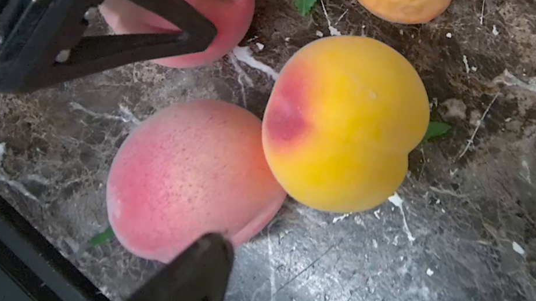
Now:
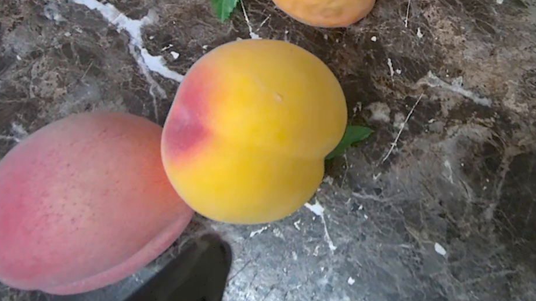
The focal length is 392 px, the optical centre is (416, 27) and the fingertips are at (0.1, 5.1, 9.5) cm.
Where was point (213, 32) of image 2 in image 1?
[294, 25]
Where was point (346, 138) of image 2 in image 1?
[428, 134]
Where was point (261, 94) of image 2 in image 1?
[358, 91]
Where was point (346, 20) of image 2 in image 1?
[425, 17]
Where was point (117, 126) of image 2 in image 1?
[221, 114]
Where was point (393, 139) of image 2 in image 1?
[469, 136]
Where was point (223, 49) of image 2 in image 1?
[318, 46]
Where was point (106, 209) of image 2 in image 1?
[216, 191]
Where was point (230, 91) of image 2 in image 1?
[329, 87]
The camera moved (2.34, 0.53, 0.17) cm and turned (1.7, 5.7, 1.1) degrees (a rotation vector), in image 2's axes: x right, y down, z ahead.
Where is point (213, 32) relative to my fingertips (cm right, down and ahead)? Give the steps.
Same point in image 1: (294, 25)
Lens distortion: small
Corrected for the turn = (294, 25) rotated by (-1.7, -5.7, -1.1) degrees = (250, 40)
Shift in x = 250 - 213 = 37 px
Pixels from centre = 250 - 416 = -166 px
Depth = (focal length * move right - pixels from centre * move ahead) / shift = (392 * 2.34 - (-166) * 0.17) / 37 = (917.28 - (-28.22)) / 37 = 945.5 / 37 = 25.6 cm
Right of the camera = (x - centre x) * depth / focal length = (213 - 416) * 25.6 / 392 = -13.3 cm
Down from the camera = (y - centre y) * depth / focal length = (32 - 27) * 25.6 / 392 = 0.3 cm
Offset = (right, down, depth) - fingertips = (-13.3, 0.3, 25.6) - (0.1, 5.1, 9.5) = (-13.4, -4.8, 16.1) cm
Between the fingers? no
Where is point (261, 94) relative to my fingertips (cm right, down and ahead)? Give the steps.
Same point in image 1: (358, 91)
Lens distortion: small
Corrected for the turn = (358, 91) rotated by (-1.7, -5.7, -1.1) degrees = (318, 106)
Shift in x = 318 - 261 = 57 px
Pixels from centre = 318 - 416 = -98 px
Depth = (focal length * move right - pixels from centre * move ahead) / shift = (392 * 2.34 - (-98) * 0.17) / 57 = (917.28 - (-16.66)) / 57 = 933.94 / 57 = 16.4 cm
Right of the camera ~ -6.5 cm
Down from the camera ~ 2.6 cm
Offset = (right, down, depth) - fingertips = (-6.5, 2.6, 16.4) - (0.1, 5.1, 9.5) = (-6.6, -2.5, 6.9) cm
Between the fingers? no
